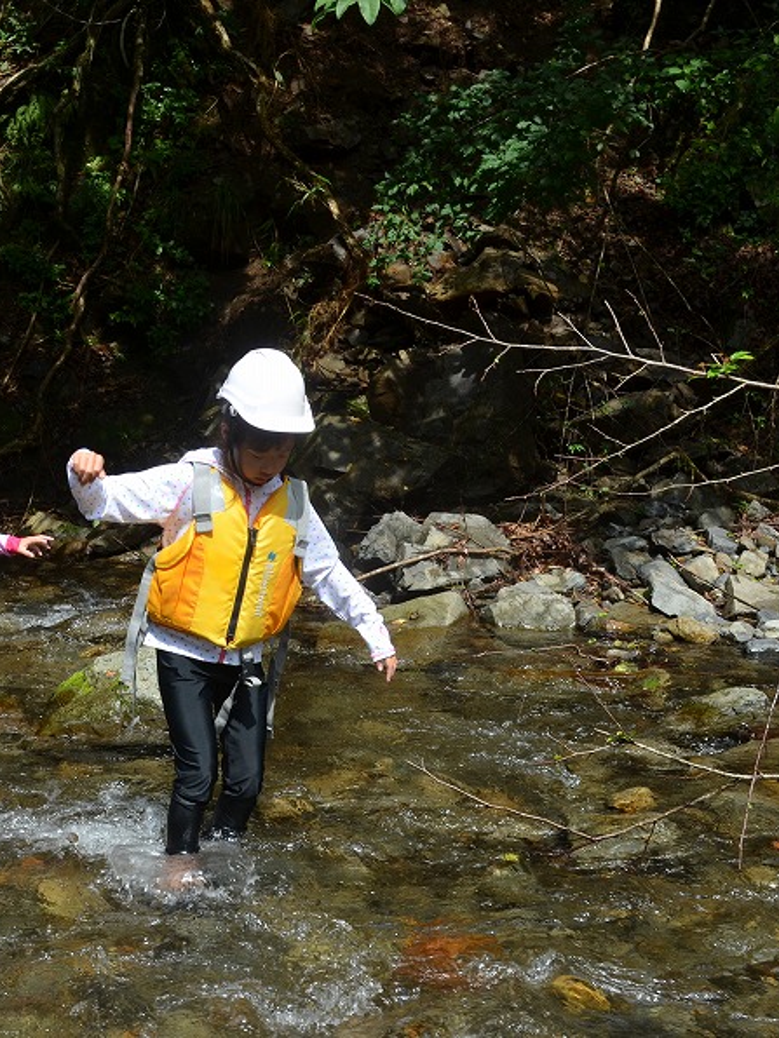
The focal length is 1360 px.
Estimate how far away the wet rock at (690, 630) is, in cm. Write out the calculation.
Edge pixels: (668, 622), (719, 640)
True size ≈ 31.3 cm
Size in the image = √((719 − 668)² + (640 − 622)²) = 54 px
Distance = focal length × true size ÷ size in the image = 1360 × 31.3 ÷ 54 = 788.3 cm
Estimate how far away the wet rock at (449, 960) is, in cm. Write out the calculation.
Edge pixels: (405, 939), (496, 953)
True size ≈ 28.0 cm
Size in the image = √((496 − 405)² + (953 − 939)²) = 92 px
Distance = focal length × true size ÷ size in the image = 1360 × 28.0 ÷ 92 = 413.9 cm
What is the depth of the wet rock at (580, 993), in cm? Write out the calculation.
Edge pixels: (551, 981), (609, 1010)
True size ≈ 18.9 cm
Size in the image = √((609 − 551)² + (1010 − 981)²) = 65 px
Distance = focal length × true size ÷ size in the image = 1360 × 18.9 ÷ 65 = 395.4 cm
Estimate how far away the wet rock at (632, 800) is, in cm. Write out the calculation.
Edge pixels: (608, 805), (655, 796)
True size ≈ 19.1 cm
Size in the image = √((655 − 608)² + (805 − 796)²) = 48 px
Distance = focal length × true size ÷ size in the image = 1360 × 19.1 ÷ 48 = 541.2 cm
